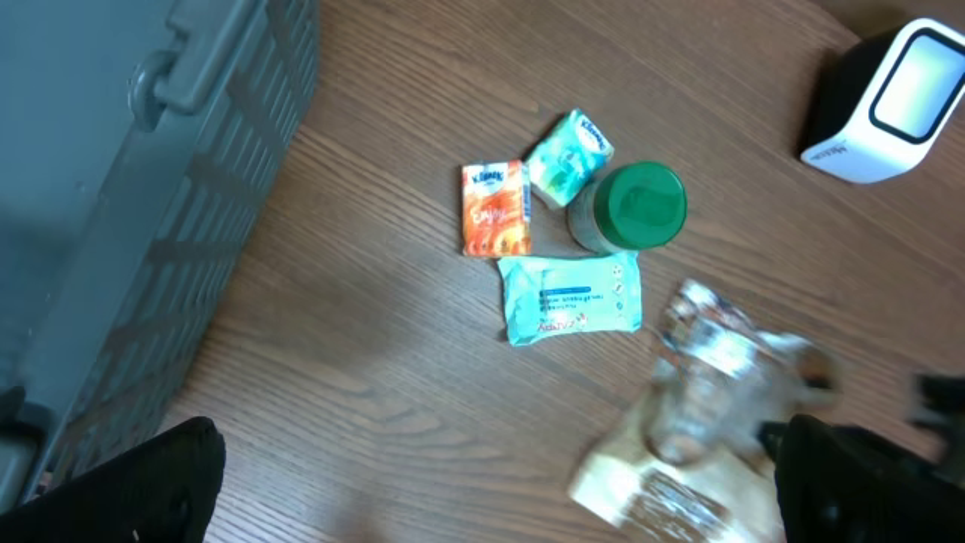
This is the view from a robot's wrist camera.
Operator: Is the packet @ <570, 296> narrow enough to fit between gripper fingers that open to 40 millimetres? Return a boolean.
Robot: False
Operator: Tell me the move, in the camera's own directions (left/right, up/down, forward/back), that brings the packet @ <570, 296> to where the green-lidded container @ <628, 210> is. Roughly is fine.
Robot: 25 millimetres right, then 64 millimetres up, then 86 millimetres back.
